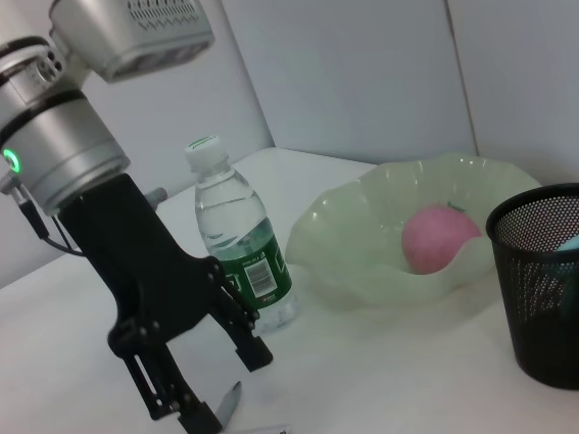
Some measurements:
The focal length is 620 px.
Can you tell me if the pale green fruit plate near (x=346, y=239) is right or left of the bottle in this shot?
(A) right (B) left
(A)

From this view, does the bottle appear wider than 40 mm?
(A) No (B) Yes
(B)

